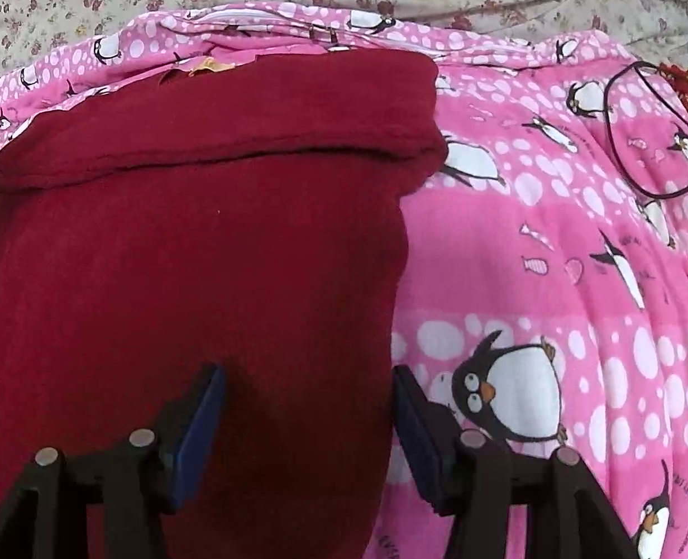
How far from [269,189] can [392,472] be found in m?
0.13

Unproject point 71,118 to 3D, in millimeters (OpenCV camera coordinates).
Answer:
(-244, -152, 214)

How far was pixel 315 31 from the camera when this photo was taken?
0.958 ft

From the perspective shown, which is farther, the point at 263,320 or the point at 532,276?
the point at 532,276

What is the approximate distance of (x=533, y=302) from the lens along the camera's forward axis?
0.451 feet

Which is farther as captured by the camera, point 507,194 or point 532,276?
point 507,194

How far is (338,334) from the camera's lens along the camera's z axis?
0.12 m

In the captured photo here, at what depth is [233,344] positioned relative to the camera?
0.394 feet

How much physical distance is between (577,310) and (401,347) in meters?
0.09

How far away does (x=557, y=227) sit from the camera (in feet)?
0.53

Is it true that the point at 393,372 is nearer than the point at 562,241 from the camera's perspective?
Yes

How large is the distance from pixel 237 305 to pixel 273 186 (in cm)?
6.2

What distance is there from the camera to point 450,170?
18.4 centimetres

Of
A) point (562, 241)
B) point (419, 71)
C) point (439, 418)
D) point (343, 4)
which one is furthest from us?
point (343, 4)

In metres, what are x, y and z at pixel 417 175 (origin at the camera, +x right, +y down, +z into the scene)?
(0.039, -0.054, 0.170)

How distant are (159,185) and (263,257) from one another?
8.6cm

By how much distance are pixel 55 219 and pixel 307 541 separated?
232mm

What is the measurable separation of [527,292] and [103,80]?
489 mm

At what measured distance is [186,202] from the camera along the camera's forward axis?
15.6cm

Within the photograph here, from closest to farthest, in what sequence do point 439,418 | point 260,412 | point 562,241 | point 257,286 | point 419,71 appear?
point 439,418 → point 260,412 → point 257,286 → point 562,241 → point 419,71

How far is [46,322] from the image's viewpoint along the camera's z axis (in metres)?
0.13

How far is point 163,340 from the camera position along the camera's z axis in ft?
0.40

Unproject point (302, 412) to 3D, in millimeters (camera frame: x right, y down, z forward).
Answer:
(-13, 44, 108)
